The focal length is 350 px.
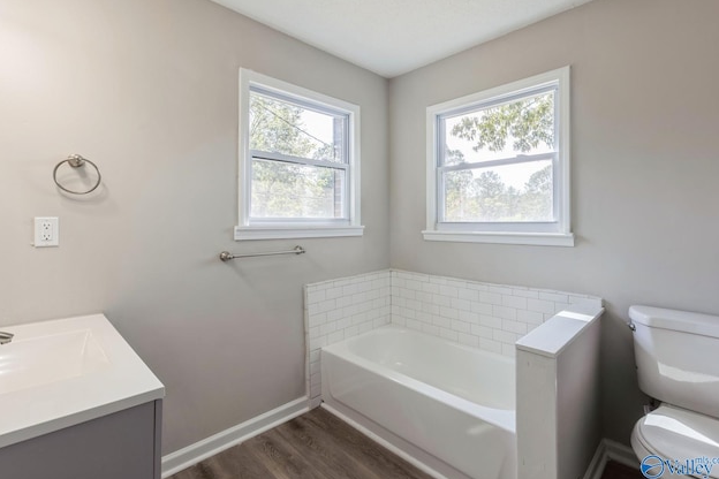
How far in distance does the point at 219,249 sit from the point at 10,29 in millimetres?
1232

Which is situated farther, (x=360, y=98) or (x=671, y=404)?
(x=360, y=98)

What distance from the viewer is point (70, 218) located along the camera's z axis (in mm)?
1555

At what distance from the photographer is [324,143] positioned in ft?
8.63

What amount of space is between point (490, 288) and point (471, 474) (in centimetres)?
115

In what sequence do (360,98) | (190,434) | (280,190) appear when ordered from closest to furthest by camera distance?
1. (190,434)
2. (280,190)
3. (360,98)

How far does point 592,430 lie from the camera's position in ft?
5.97

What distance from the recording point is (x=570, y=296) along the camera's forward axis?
2070mm

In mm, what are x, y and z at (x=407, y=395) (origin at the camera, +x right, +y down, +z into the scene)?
(263, 857, 1912)

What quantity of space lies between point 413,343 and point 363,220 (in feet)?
3.50

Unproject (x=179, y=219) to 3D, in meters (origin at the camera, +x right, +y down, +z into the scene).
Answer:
(-0.96, -0.11, 1.86)

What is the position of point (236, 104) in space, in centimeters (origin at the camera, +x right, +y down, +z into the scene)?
(-72, -80, 207)

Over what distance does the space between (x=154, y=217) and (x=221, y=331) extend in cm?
74

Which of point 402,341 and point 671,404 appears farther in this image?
point 402,341

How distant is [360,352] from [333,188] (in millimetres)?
1268

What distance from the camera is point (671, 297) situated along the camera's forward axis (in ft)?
5.73

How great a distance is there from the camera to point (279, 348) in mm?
2318

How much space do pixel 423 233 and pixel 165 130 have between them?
6.12ft

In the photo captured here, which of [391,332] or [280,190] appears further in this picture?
[391,332]

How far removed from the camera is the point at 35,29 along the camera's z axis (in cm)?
146

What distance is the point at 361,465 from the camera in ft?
6.28

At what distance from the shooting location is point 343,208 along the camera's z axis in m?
2.77

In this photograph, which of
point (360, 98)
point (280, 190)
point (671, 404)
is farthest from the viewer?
point (360, 98)
